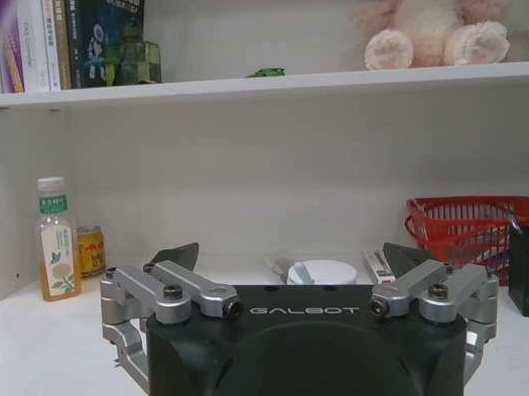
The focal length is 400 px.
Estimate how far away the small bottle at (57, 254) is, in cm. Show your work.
Actual size ≈ 20.4 cm
Endpoints: (49, 178), (62, 298)
Size in pixels = √((62 - 49)² + (298 - 178)²) = 121 px
Depth = focal length × actual size / size in pixels = 400 × 20.4 / 121 = 67.4 cm
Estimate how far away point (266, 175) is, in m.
0.83
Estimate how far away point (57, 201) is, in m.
0.67
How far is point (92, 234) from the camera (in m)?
0.75
